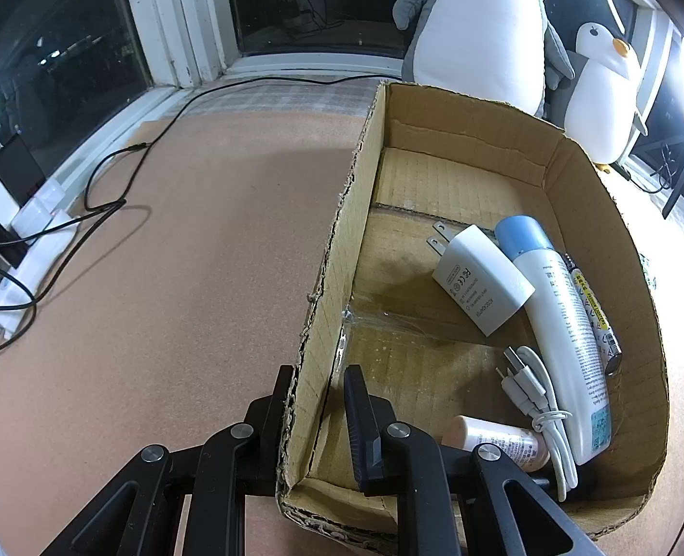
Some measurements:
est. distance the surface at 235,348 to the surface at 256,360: 0.5 inches
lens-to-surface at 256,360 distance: 5.5 inches
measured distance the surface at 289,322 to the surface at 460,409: 3.8 inches
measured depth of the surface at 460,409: 4.7 inches
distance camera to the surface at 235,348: 5.6 inches
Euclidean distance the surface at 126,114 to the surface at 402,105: 14.9 inches
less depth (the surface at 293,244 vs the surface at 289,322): the surface at 289,322
